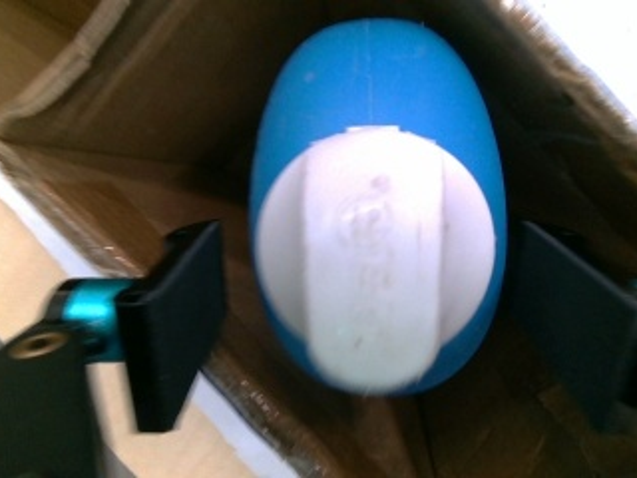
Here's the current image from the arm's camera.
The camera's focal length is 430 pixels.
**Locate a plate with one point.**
I don't see the plate anywhere in the frame.

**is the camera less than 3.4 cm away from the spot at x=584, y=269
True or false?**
False

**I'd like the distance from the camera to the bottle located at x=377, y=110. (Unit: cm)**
Approximately 9.0 cm.

